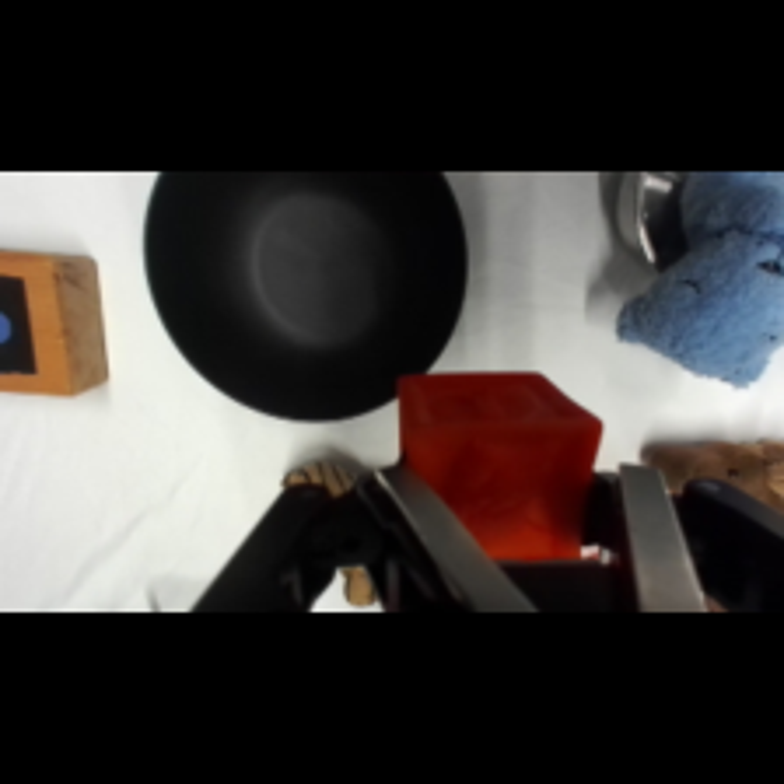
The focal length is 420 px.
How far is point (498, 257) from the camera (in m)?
0.291
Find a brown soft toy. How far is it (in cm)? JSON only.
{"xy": [754, 470], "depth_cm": 29.7}
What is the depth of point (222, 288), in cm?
27.5
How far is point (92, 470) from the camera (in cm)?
33.3
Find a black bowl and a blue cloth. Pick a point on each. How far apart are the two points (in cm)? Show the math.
Black bowl: pixel (299, 295), depth: about 29.5 cm
Blue cloth: pixel (719, 313), depth: about 21.5 cm
Offset in the image plane: about 23.3 cm
Depth offset = 29.5 - 21.5 = 8.0 cm
Distance = sqrt(offset in the image plane^2 + depth offset^2) = sqrt(23.3^2 + 8.0^2) = 24.6 cm
